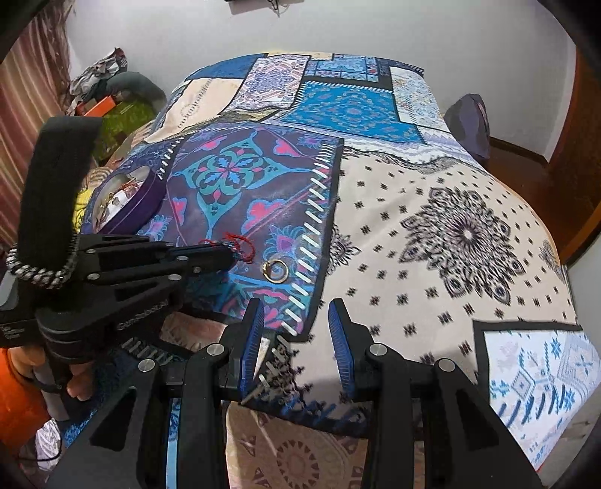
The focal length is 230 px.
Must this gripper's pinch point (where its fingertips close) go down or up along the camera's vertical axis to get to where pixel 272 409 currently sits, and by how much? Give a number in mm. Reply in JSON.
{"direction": "down", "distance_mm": 48}

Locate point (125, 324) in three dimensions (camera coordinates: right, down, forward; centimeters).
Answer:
(-7.1, 3.2, 7.6)

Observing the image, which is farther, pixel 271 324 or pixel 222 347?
pixel 271 324

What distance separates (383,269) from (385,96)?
492 millimetres

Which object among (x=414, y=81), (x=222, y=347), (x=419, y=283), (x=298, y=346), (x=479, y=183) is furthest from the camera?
(x=414, y=81)

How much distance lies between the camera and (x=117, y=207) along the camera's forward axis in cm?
21.0

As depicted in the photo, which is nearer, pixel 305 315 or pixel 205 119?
pixel 305 315

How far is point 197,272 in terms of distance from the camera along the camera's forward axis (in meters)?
0.146

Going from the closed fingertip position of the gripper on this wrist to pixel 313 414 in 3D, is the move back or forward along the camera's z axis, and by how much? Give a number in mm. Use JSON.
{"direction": "back", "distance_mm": 41}

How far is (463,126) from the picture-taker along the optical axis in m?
0.877

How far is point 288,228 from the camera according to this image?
18.6cm

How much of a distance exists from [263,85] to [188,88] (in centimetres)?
22.5

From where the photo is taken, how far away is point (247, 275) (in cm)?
17.6

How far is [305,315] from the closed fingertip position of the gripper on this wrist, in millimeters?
24

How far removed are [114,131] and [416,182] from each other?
1.701 m

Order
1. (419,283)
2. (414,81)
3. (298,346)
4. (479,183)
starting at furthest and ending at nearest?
1. (414,81)
2. (479,183)
3. (298,346)
4. (419,283)

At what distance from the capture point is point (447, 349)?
80 mm

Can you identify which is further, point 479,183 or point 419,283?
point 479,183

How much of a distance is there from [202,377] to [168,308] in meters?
0.054

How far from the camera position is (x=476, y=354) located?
2.86 inches

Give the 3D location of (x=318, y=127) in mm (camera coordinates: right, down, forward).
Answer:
(41, -195, 335)

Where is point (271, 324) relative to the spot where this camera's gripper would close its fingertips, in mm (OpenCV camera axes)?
(-16, 15, 22)

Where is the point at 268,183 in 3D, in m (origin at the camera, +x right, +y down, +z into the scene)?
(-0.021, -0.057, 0.198)

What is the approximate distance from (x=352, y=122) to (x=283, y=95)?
8.23 inches

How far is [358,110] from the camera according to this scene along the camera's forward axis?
1.329 feet

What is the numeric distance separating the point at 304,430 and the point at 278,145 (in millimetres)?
250

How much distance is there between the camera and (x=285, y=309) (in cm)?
15.7
